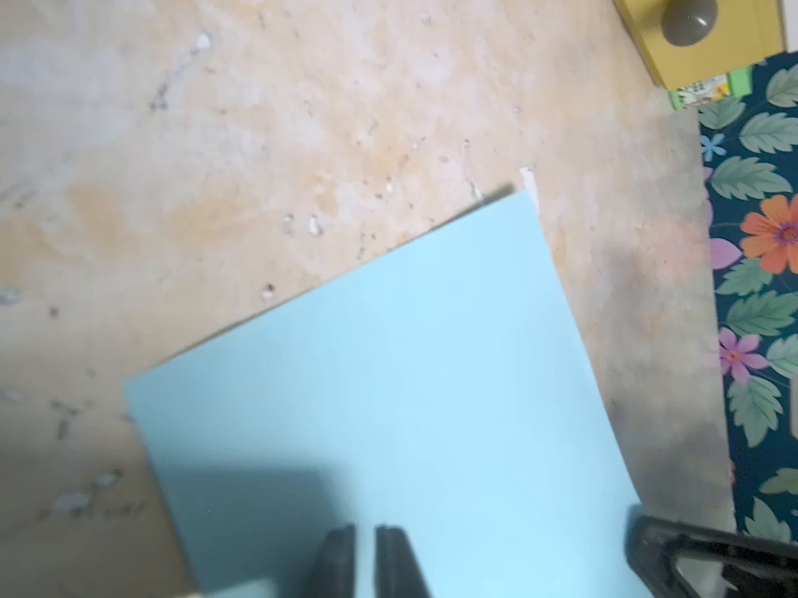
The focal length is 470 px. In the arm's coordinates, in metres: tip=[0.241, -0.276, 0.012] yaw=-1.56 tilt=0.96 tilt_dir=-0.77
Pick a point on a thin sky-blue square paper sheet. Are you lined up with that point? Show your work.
Thin sky-blue square paper sheet: pixel (400, 401)
Spot straight below the gripper: (352, 543)
Gap right in the image ≈ 0.013 m
Gap up in the image ≈ 0.027 m
Image right, in the arm's axes = (cos(yaw), sin(yaw)) = (cos(-1.56), sin(-1.56)) = (0.011, -1.000)
Image up, in the arm's axes = (-sin(yaw), cos(yaw)) = (1.000, 0.011)
Move = gap right × image right + gap up × image up = 0.013 × (0.011, -1.000) + 0.027 × (1.000, 0.011) = (0.027, -0.013) m
Goal = tip + move = (0.241, -0.276) + (0.027, -0.013) = (0.268, -0.289) m
Length of the move = √(0.027² + (-0.013)²) = 0.030 m
Lined up (within 0.02 m)? 0.030 ≥ 0.02, so no
